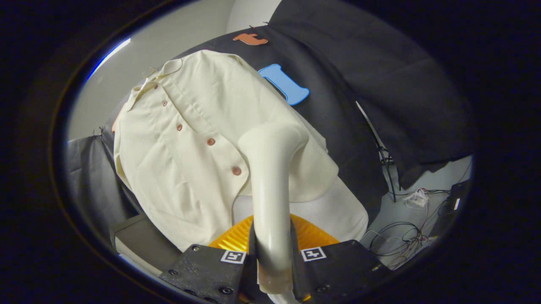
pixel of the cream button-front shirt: 186,139
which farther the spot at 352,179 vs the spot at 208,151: spot at 352,179
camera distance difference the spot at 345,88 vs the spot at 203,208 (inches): 16.6
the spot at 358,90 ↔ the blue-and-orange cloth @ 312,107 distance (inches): can't see any blue-and-orange cloth
